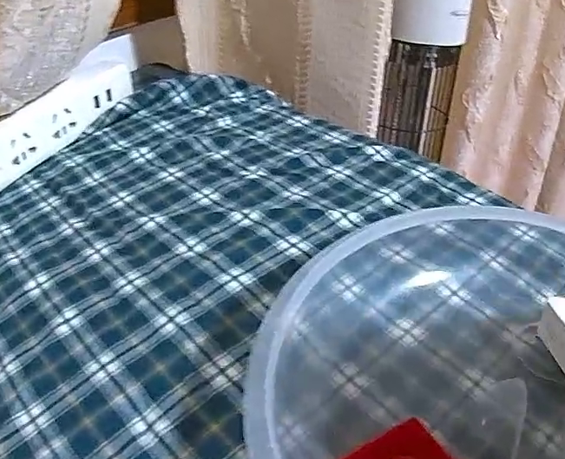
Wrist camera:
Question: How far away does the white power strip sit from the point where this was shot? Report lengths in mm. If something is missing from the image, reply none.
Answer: 369

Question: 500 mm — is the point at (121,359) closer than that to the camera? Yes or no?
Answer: yes

